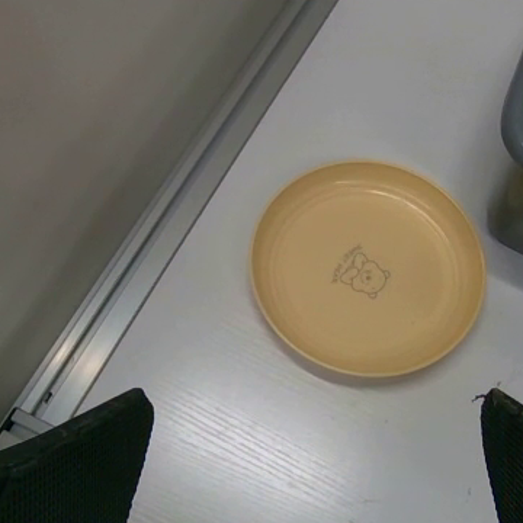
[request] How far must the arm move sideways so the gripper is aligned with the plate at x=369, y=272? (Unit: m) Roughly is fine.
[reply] Estimate: 0.03 meters right.
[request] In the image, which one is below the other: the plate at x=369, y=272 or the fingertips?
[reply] In the image, the fingertips are below the plate at x=369, y=272.
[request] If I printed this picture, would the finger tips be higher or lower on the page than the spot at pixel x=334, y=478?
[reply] In the picture, the finger tips appear higher than the spot at pixel x=334, y=478.
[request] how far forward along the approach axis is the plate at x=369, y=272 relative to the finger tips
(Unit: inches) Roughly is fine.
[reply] Looks like 11 inches.
